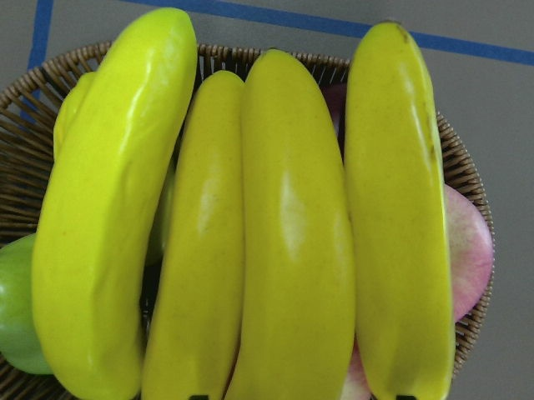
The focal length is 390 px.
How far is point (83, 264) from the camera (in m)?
0.144
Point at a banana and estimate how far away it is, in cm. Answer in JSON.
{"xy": [405, 324], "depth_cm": 13.7}
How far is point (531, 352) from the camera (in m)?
0.281
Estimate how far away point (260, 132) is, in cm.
14.9
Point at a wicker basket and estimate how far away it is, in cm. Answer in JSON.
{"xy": [28, 112], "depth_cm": 21.5}
